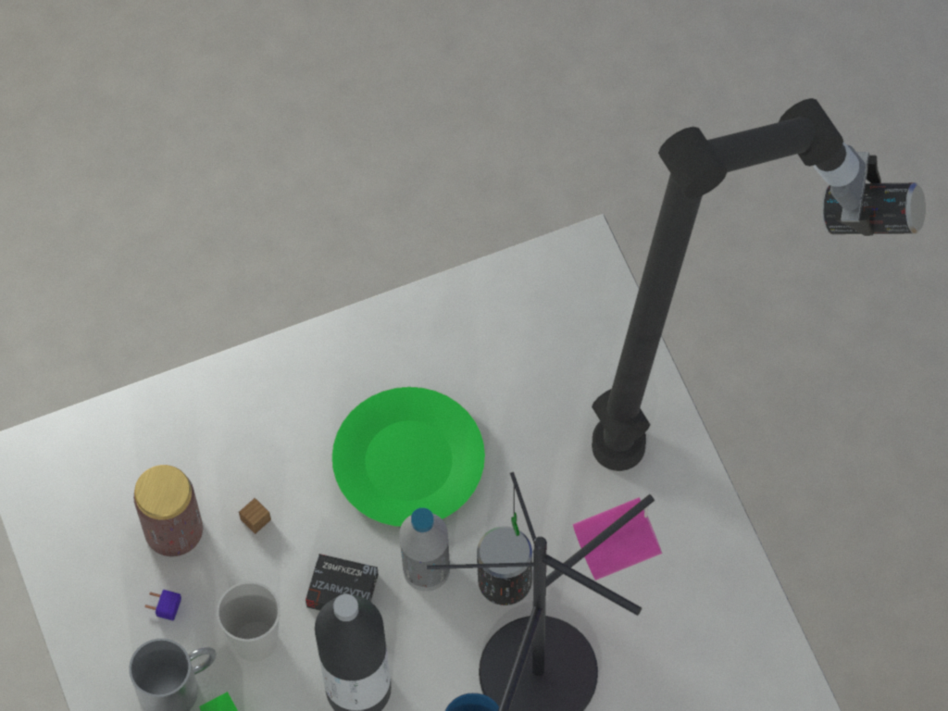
What distance separates pixel (54, 705) from the camera? In cm, please. A rough figure will do. -> It's 471 cm away.
Estimate depth: the can @ (881, 208). In cm, please. A rough figure will do. -> Estimated at 371 cm.
How far is the plate @ (407, 455) from the can @ (881, 208)? In cm, please. A rough figure will do. -> Roughly 76 cm in a straight line.
The bottle @ (353, 654) to pixel (54, 705), how far? In cm, please. A rough figure will do. -> My estimate is 122 cm.
